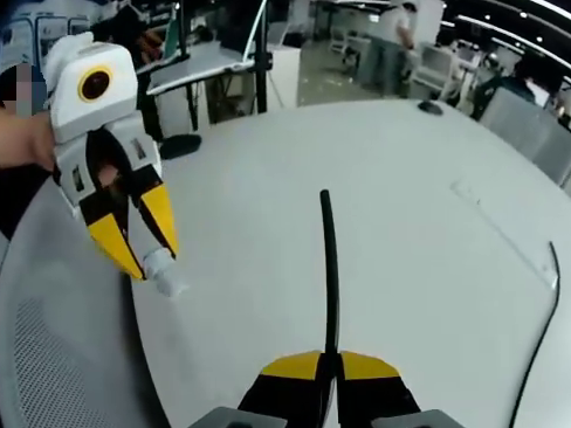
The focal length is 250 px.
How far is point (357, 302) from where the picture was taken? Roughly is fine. roughly 26cm
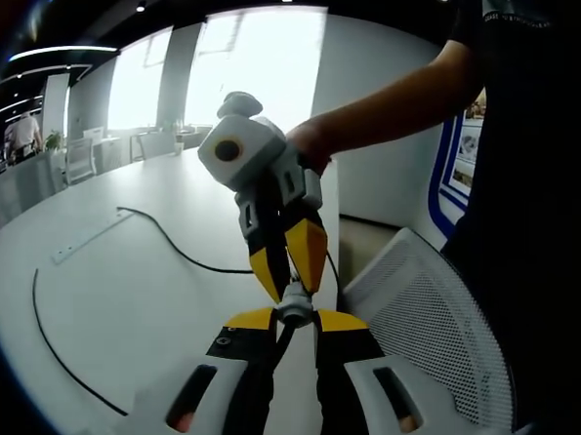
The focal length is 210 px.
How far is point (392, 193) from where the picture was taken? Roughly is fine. roughly 216cm
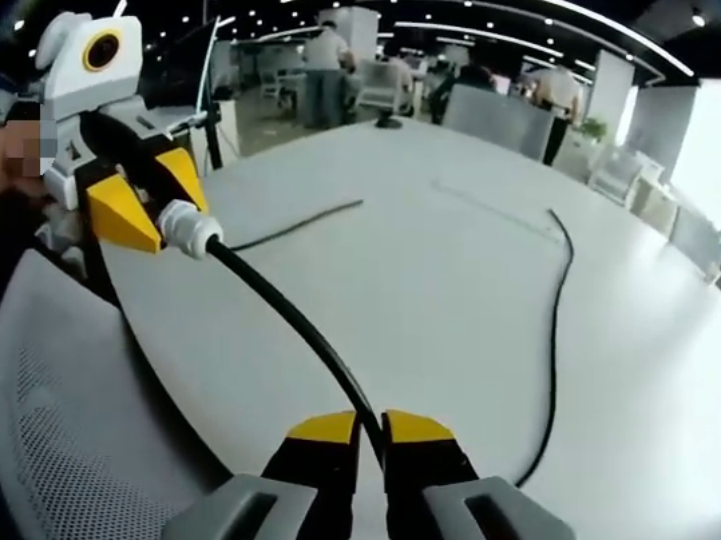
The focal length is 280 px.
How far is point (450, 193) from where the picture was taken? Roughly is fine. roughly 55cm
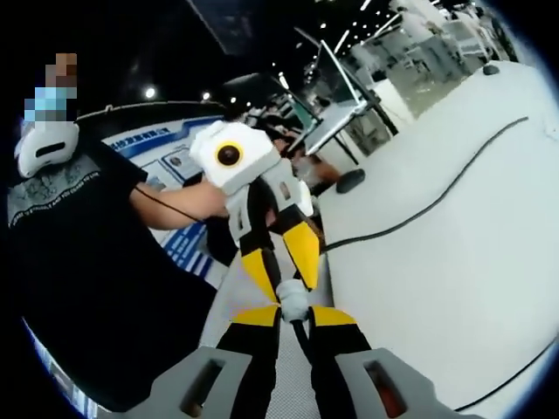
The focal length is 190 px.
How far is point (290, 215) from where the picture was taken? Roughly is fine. roughly 17cm
